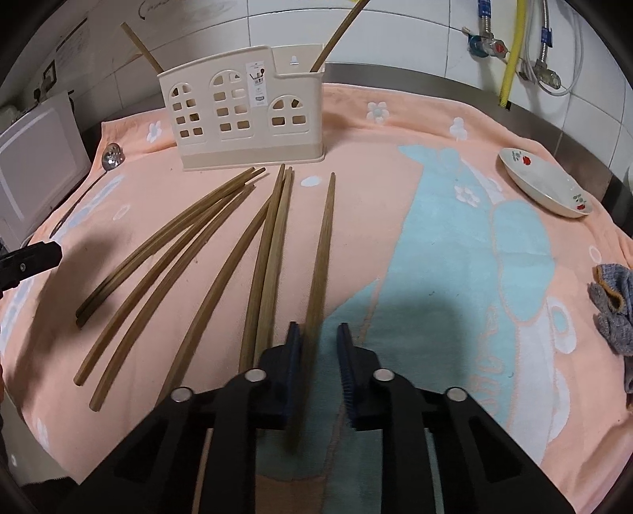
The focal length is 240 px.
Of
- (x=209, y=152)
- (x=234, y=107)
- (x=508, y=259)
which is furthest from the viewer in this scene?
(x=209, y=152)

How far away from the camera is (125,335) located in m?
0.122

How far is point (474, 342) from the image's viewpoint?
11.9 centimetres

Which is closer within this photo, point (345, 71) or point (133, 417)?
point (133, 417)

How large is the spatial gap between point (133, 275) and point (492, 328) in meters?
0.265

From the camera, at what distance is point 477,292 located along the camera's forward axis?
5.56 inches

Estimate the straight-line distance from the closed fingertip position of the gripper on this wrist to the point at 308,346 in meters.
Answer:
0.008

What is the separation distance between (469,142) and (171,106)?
1.468 ft

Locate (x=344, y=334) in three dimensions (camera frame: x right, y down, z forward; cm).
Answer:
(1.4, 3.1, 11.2)

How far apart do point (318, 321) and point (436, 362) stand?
0.231ft

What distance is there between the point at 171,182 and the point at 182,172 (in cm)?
2.6

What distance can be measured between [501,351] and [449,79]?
40.5 centimetres

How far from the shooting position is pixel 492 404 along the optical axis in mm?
93

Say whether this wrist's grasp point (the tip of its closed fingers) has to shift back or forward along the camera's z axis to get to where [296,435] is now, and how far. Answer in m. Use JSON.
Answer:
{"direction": "back", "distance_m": 0.035}

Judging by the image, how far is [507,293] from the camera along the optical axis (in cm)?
13.9

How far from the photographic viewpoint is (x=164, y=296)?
0.145 metres

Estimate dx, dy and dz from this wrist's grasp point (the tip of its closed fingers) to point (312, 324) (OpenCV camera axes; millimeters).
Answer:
(-3, -6, 3)

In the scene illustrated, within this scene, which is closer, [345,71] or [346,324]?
[346,324]

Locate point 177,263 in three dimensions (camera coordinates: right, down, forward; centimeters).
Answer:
(-10.4, -0.4, 16.3)

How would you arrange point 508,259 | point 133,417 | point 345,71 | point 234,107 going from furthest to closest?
point 345,71 > point 234,107 > point 508,259 > point 133,417

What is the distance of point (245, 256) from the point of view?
0.167 m

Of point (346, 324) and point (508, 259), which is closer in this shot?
point (346, 324)

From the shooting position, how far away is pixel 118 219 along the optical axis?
0.214 m

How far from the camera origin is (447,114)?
0.978 ft

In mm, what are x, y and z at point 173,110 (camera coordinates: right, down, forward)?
(-169, -188, 207)

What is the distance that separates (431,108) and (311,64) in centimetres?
21.3

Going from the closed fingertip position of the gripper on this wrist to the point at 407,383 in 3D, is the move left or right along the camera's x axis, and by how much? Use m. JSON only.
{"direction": "right", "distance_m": 0.030}
